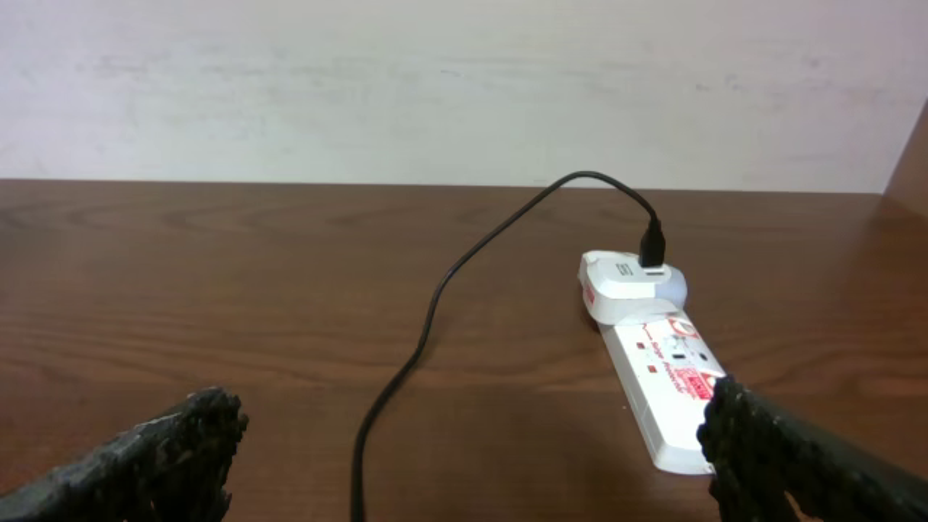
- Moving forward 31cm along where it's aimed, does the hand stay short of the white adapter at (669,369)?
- no
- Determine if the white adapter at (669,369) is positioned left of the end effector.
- no
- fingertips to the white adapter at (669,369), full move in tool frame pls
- right 12.9cm / down 11.2cm / forward 16.6cm
